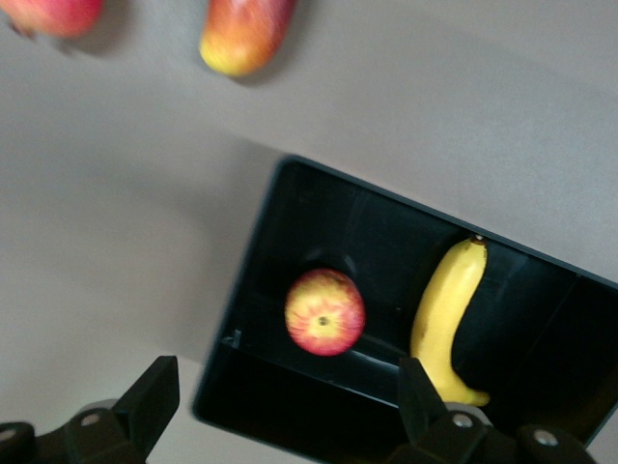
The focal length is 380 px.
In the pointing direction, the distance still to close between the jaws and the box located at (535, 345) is 22.2 cm.
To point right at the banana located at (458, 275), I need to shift 14.2 cm right and 1.2 cm up.
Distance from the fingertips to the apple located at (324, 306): 15.8 cm.
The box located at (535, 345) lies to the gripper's right.
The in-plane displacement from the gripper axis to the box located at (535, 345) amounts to 24.6 cm right and 7.3 cm down.
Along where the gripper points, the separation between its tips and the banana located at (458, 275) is 17.4 cm.
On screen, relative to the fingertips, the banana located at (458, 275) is higher.
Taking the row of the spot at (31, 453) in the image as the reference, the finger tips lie above it.
